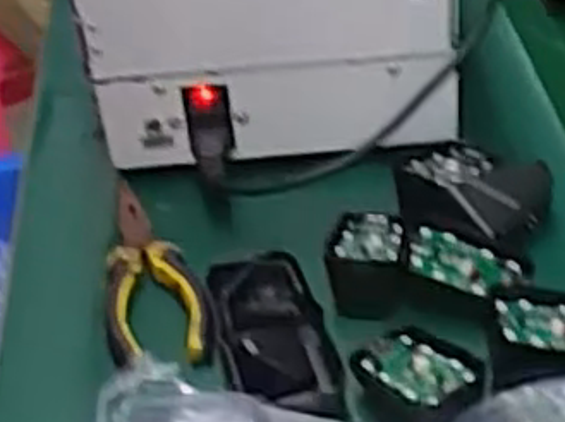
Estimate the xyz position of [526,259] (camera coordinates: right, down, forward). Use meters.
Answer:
(0.130, 0.026, 0.600)

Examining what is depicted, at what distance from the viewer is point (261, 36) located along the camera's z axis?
2.140 feet

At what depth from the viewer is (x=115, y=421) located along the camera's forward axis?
0.532 meters

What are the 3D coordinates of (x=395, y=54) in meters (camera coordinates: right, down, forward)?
(0.066, -0.091, 0.657)

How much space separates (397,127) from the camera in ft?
2.225

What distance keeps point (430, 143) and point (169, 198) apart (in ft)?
0.522

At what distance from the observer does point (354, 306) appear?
0.605 meters

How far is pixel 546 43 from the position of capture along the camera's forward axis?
840 millimetres

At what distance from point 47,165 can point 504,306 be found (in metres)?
0.365

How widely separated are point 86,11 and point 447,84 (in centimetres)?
20.9

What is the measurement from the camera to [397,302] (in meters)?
0.598

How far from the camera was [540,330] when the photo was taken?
21.47 inches

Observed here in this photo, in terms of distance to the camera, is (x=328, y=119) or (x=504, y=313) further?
(x=328, y=119)

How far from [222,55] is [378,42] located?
0.090 meters

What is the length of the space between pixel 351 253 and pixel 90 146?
0.748 feet

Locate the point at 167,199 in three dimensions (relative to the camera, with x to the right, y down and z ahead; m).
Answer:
(-0.067, -0.007, 0.681)

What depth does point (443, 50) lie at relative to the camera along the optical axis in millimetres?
654

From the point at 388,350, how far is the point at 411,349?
0.012 m

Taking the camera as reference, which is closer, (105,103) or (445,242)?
(445,242)

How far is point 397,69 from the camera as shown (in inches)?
26.08

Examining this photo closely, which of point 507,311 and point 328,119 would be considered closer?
point 507,311
